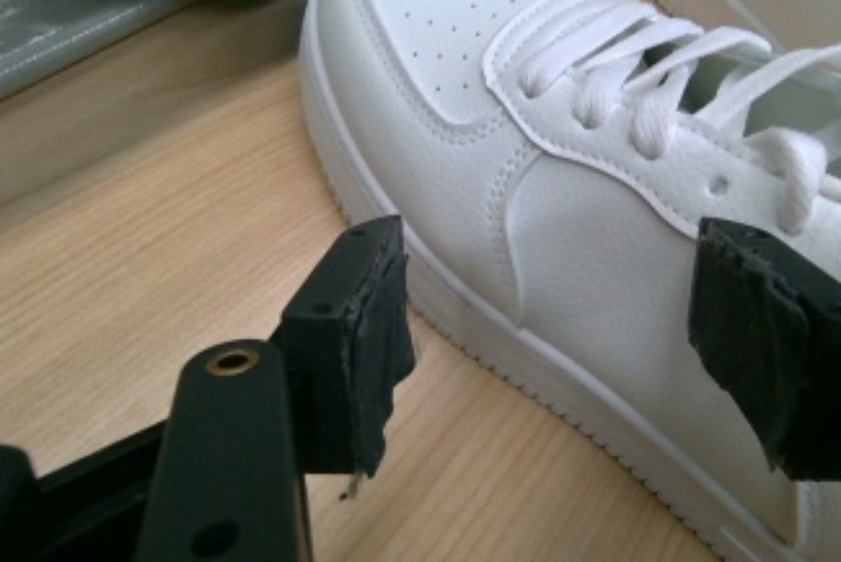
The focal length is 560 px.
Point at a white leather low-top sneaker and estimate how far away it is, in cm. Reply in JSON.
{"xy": [536, 115], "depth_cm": 13.3}
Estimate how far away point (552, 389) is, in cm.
15.9
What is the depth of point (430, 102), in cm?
14.4
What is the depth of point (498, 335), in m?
0.154
